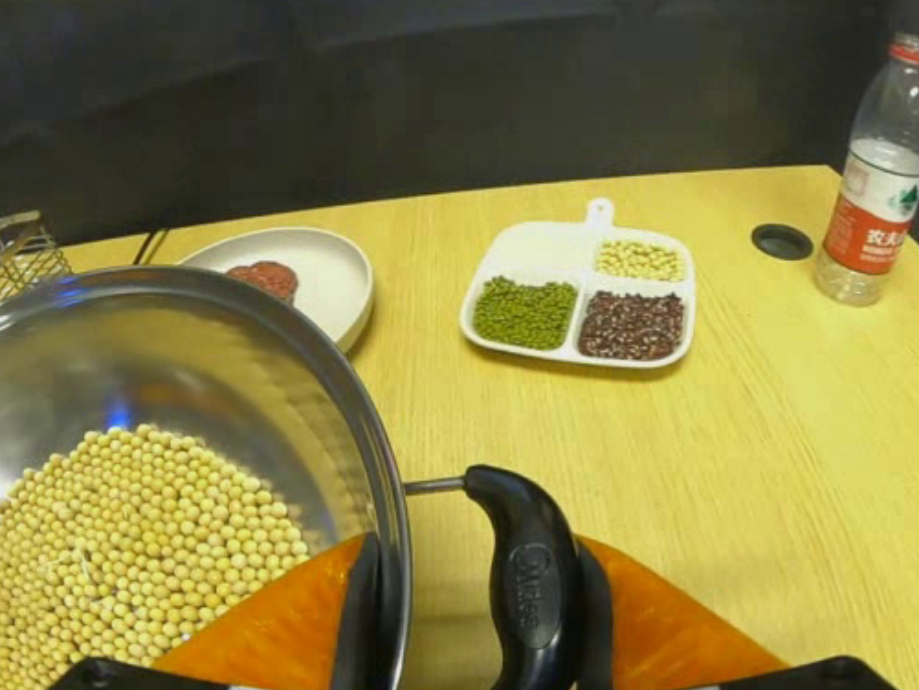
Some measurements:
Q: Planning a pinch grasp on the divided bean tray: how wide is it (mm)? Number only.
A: 166
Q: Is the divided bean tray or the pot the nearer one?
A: pot
